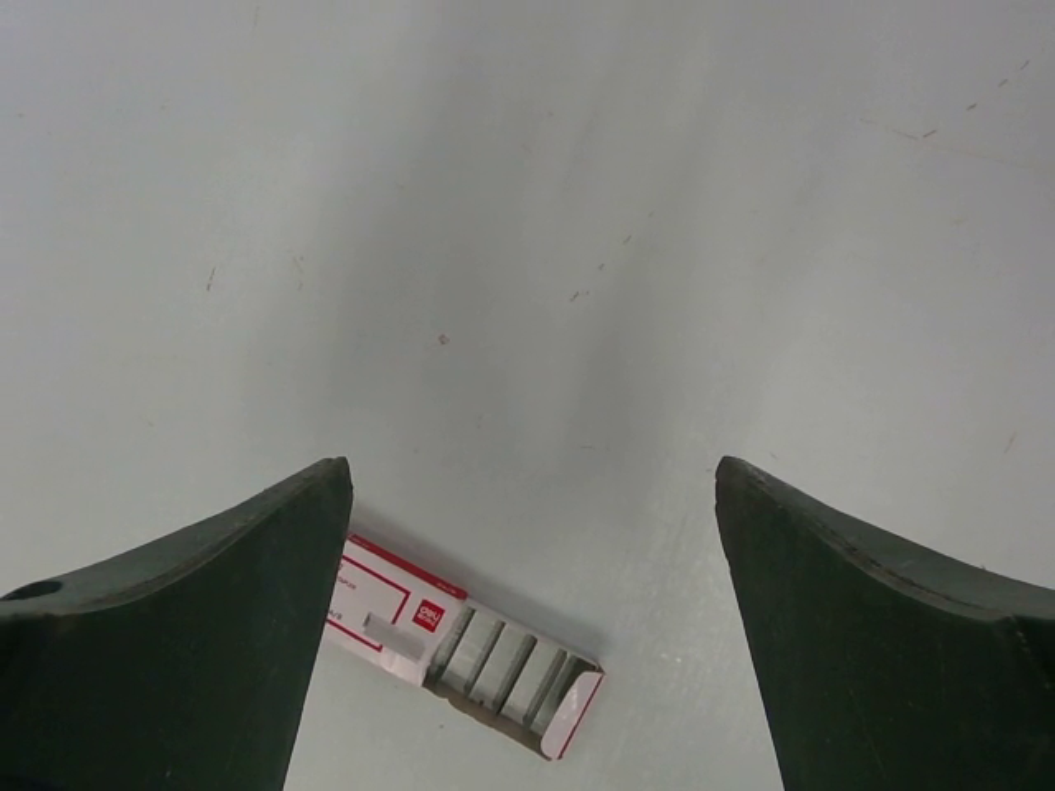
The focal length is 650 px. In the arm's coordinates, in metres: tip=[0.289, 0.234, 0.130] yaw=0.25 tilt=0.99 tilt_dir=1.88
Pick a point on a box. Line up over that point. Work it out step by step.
Box: pixel (472, 646)
Going straight down, the gripper lands at: (558, 469)
Gap right in the picture ≈ -0.034 m
Gap up in the picture ≈ -0.070 m
Picture right, in the arm's axes = (cos(yaw), sin(yaw)) = (cos(0.25), sin(0.25)) = (0.969, 0.247)
Picture up, in the arm's axes = (-sin(yaw), cos(yaw)) = (-0.247, 0.969)
Move = gap right × picture right + gap up × picture up = -0.034 × (0.969, 0.247) + (-0.070) × (-0.247, 0.969) = (-0.016, -0.076) m
Target = tip + move = (0.289, 0.234) + (-0.016, -0.076) = (0.273, 0.158) m
Length of the move = √((-0.016)² + (-0.076)²) = 0.078 m
Lined up already (within 0.02 m)? 0.078 ≥ 0.02, so no
